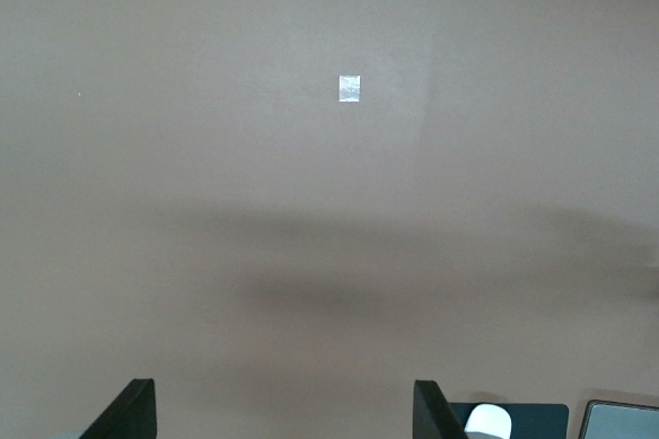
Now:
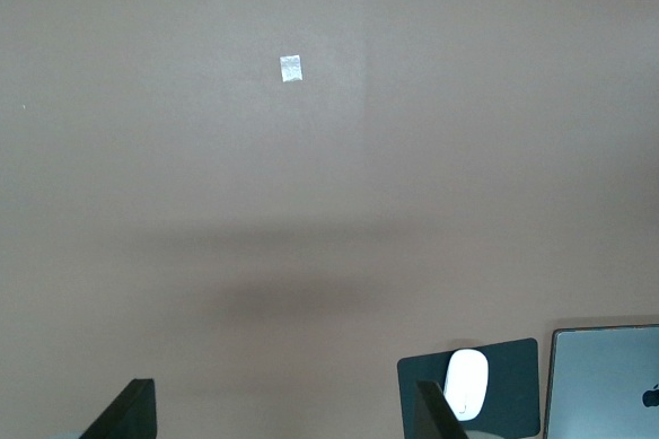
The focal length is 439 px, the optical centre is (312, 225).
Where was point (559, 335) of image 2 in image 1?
[594, 407]
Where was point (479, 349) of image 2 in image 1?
[503, 406]
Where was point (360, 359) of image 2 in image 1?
[376, 396]
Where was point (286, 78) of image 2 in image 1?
[342, 98]
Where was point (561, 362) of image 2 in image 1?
[592, 436]
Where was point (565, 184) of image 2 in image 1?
[626, 248]
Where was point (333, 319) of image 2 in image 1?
[354, 351]
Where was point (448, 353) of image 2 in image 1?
[470, 405]
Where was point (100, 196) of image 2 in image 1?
[139, 192]
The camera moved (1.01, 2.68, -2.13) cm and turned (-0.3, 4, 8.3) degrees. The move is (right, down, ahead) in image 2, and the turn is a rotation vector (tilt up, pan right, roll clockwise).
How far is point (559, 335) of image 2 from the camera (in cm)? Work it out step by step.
In image 1: (594, 407)
Lens distortion: small
Corrected for the turn = (594, 407) rotated by (0.3, -4, -8.3) degrees = (574, 358)
Shift in y = 358 - 335 = 23 px
Pixels from centre = 358 - 225 = 133 px
Depth = (focal length * move down - pixels from centre * move ahead) / shift = (439 * 2.68 - 133 * (-2.13)) / 23 = (1176.52 - (-283.29)) / 23 = 1459.81 / 23 = 63.5 cm
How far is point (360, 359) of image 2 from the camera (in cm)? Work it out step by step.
In image 1: (376, 396)
Lens distortion: small
Corrected for the turn = (376, 396) rotated by (0.3, -4, -8.3) degrees = (368, 383)
Shift in y = 383 - 359 = 24 px
Pixels from centre = 383 - 225 = 158 px
Depth = (focal length * move down - pixels from centre * move ahead) / shift = (439 * 2.68 - 158 * (-2.13)) / 24 = (1176.52 - (-336.54)) / 24 = 1513.06 / 24 = 63.0 cm
